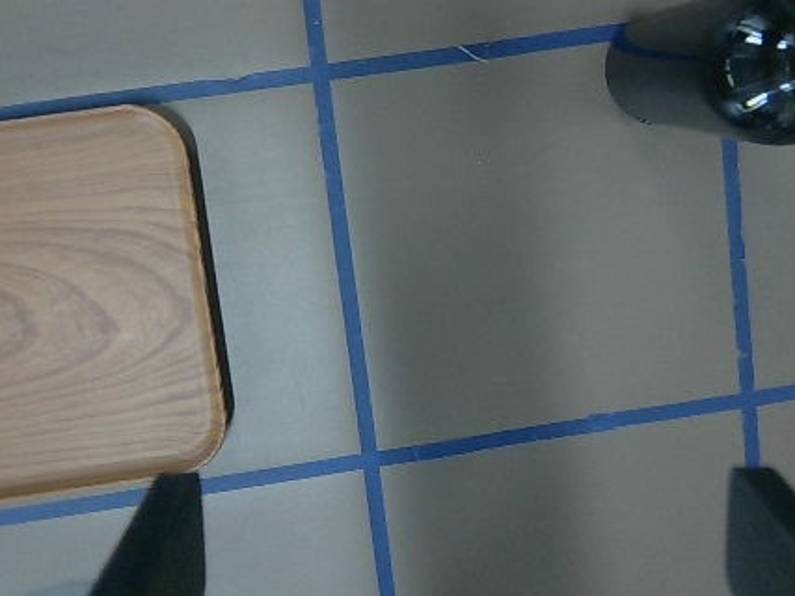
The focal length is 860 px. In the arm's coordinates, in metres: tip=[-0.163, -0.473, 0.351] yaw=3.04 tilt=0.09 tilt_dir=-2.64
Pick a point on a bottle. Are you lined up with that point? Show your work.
Bottle: pixel (769, 62)
Spot straight below the gripper: (373, 241)
Gap right in the picture ≈ 0.157 m
Gap up in the picture ≈ 0.091 m
Picture right, in the arm's axes = (cos(yaw), sin(yaw)) = (cos(3.04), sin(3.04)) = (-0.995, 0.101)
Picture up, in the arm's axes = (-sin(yaw), cos(yaw)) = (-0.101, -0.995)
Move = gap right × picture right + gap up × picture up = 0.157 × (-0.995, 0.101) + 0.091 × (-0.101, -0.995) = (-0.165, -0.075) m
Target = tip + move = (-0.163, -0.473) + (-0.165, -0.075) = (-0.328, -0.548) m
Length of the move = √((-0.165)² + (-0.075)²) = 0.181 m
Lined up (within 0.02 m)? 0.181 ≥ 0.02, so no
